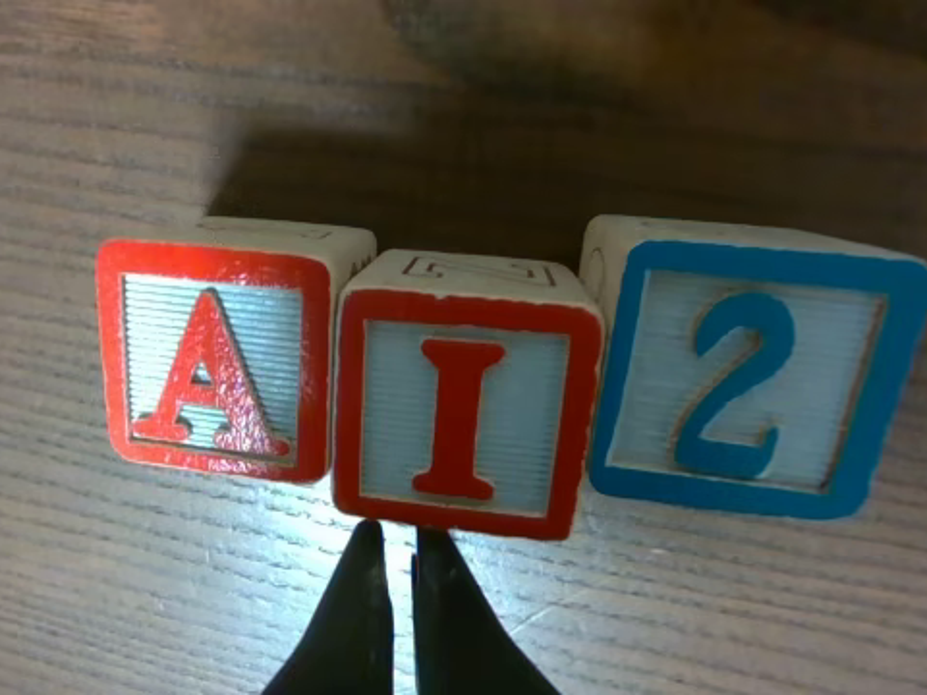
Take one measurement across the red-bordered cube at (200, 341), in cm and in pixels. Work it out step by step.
Actual span ~ 2.8 cm
Endpoints: (101, 330), (329, 356)
Apparent span = sqrt((329 - 101)**2 + (356 - 330)**2) = 229 px
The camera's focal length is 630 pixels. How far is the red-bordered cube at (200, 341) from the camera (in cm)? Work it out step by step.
Depth = focal length * actual span / apparent span = 630 * 2.8 / 229 = 7.7 cm
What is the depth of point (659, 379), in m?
0.07
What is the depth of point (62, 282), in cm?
10.9
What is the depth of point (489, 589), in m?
0.11
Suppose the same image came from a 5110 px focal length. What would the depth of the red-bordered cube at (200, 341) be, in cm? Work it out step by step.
Depth = focal length * actual span / apparent span = 5110 * 2.8 / 229 = 62.5 cm
